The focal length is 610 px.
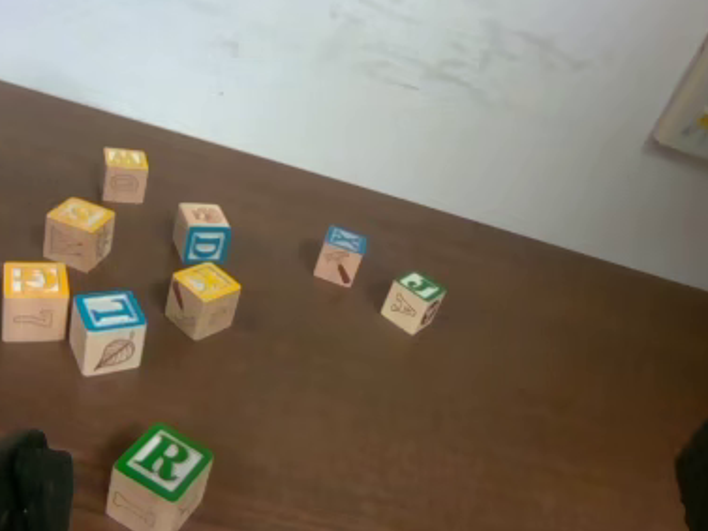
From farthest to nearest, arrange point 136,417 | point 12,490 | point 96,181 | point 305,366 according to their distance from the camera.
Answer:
point 96,181
point 305,366
point 136,417
point 12,490

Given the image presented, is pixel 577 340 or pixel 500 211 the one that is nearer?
pixel 577 340

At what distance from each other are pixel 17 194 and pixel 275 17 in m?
0.27

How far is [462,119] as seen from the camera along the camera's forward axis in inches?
23.76

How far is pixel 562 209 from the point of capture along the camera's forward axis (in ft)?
2.17

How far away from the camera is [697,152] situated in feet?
2.07

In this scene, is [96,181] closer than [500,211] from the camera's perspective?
Yes

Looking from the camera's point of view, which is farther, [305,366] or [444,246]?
[444,246]

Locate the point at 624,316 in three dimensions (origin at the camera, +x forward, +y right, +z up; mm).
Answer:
(582, 258, -48)

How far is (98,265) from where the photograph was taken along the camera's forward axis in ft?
1.29

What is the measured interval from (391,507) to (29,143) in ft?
1.32

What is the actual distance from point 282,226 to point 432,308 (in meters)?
0.15

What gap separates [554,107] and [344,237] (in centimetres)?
28.2

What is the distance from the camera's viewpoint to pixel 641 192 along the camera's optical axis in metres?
0.65

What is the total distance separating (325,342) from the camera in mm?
402

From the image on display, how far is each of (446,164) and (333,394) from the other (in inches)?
13.32

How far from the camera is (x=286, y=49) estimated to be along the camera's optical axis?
564 millimetres

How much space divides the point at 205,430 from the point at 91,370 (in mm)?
67

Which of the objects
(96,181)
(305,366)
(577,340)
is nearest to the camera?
(305,366)

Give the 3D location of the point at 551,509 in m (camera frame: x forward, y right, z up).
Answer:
(0.344, 0.110, -0.136)

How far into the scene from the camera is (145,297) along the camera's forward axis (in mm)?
381

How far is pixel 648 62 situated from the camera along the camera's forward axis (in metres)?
0.58

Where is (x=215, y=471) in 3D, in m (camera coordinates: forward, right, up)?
(0.293, -0.066, -0.098)
